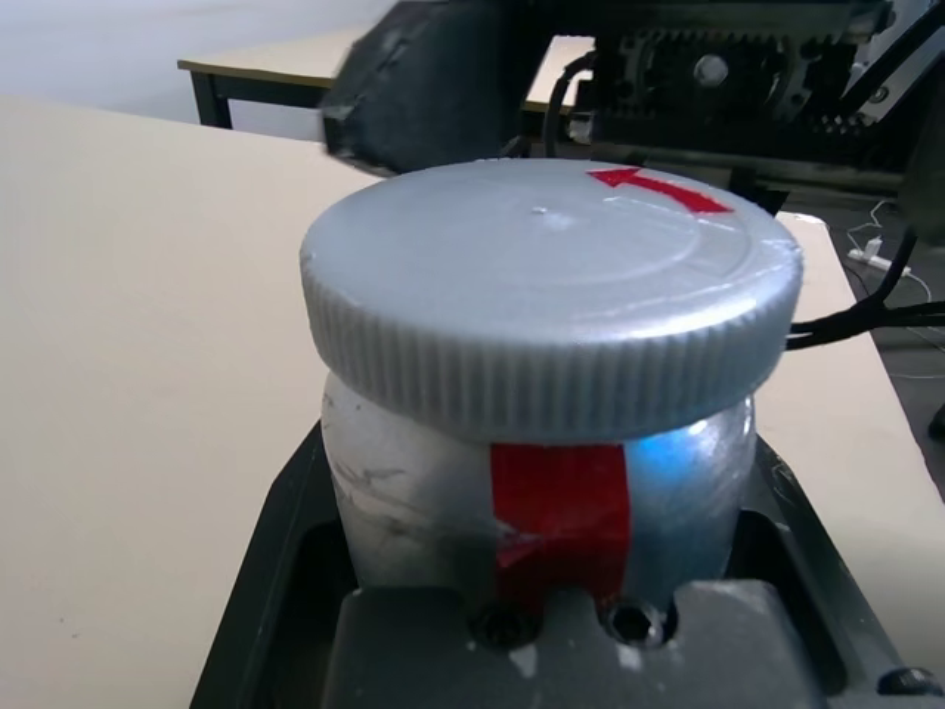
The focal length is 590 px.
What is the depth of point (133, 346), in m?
0.330
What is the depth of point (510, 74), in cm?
13.4
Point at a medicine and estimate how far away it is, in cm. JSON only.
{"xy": [550, 336], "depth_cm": 5.5}
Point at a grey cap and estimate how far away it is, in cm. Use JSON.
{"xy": [526, 302], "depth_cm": 5.9}
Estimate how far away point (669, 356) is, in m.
0.056
